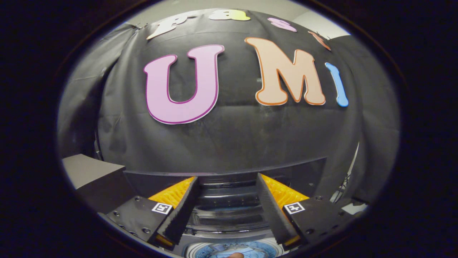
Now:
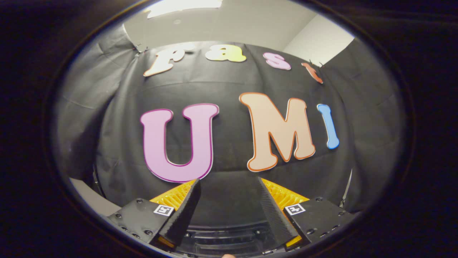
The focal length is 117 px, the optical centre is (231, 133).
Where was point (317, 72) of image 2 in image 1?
[325, 42]
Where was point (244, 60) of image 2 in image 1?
[248, 19]
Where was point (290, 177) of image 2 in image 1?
[301, 121]
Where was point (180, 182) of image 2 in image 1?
[182, 125]
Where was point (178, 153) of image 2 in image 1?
[181, 90]
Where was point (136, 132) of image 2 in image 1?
[138, 82]
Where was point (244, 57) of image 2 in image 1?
[248, 18]
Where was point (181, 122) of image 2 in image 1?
[185, 62]
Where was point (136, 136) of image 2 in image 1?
[139, 85]
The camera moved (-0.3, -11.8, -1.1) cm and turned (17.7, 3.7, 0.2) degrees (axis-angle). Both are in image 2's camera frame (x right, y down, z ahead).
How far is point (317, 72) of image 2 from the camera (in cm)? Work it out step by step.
In image 1: (325, 42)
Lens distortion: too large to triangulate
Estimated depth ~ 57.7 cm
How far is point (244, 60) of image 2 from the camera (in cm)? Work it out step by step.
In image 1: (248, 19)
Lens distortion: too large to triangulate
Estimated depth ~ 47.1 cm
